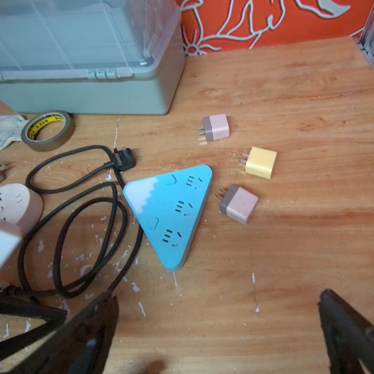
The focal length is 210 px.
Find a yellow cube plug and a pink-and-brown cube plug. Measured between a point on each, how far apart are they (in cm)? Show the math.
Yellow cube plug: at (260, 163), depth ≈ 33.4 cm
Pink-and-brown cube plug: at (239, 204), depth ≈ 30.3 cm
Difference across the image ≈ 6.8 cm
Depth difference = 33.4 − 30.3 = 3.1 cm
Distance = √(difference across the image² + depth difference²) = √(6.8² + 3.1²) = 7.5 cm
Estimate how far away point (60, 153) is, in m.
0.436
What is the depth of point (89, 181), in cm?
38.9
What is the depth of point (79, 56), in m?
0.356
